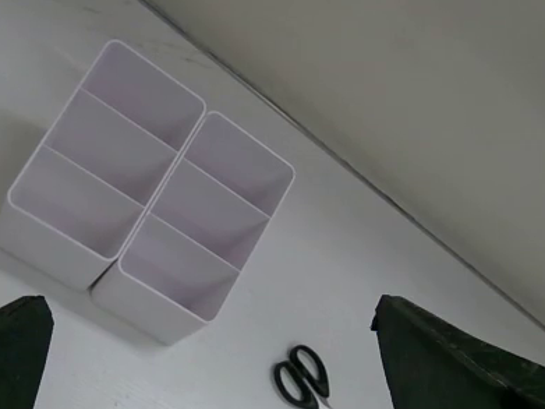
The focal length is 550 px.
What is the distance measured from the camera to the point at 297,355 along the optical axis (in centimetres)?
56.5

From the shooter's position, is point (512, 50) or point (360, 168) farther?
point (360, 168)

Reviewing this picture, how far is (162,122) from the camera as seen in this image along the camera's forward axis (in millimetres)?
481

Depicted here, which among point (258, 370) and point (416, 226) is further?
point (416, 226)

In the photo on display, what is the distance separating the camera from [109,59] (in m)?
0.453

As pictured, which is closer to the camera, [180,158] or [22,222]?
[22,222]

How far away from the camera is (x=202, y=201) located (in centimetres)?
48.3

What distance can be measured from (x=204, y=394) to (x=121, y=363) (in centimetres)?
8.2

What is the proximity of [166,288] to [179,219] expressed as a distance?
65 millimetres

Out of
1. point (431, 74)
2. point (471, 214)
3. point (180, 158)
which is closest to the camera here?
point (180, 158)

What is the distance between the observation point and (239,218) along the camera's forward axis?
0.485 metres

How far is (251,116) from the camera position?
2.344 ft

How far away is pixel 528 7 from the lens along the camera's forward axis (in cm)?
61.1

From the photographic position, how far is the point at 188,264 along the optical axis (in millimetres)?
466

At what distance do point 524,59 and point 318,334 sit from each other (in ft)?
1.271

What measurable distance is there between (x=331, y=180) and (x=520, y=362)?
65.2 centimetres

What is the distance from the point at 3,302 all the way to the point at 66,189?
0.104 meters

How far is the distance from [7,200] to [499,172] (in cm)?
61.8

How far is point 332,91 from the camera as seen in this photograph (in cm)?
74.8

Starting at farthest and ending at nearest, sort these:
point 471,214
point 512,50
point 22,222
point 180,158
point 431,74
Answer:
point 471,214 → point 431,74 → point 512,50 → point 180,158 → point 22,222

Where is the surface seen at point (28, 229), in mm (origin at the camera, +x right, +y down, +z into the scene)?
(-187, 19, 406)

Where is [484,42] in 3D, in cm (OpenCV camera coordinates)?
(23.9, -18.2, 64.8)

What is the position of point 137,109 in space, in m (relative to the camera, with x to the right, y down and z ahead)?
(-0.119, -0.083, 0.480)
